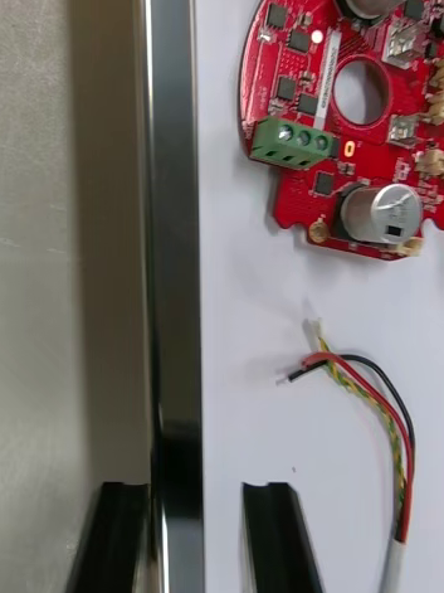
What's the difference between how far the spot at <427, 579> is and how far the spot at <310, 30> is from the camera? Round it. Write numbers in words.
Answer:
eight centimetres
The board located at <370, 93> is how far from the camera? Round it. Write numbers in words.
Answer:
fifteen centimetres
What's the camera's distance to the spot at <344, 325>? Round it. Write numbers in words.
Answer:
seventeen centimetres
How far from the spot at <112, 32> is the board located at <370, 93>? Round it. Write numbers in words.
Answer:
eight centimetres
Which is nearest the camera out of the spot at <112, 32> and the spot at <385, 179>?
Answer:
the spot at <112, 32>
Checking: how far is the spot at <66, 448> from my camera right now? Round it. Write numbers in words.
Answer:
twelve centimetres
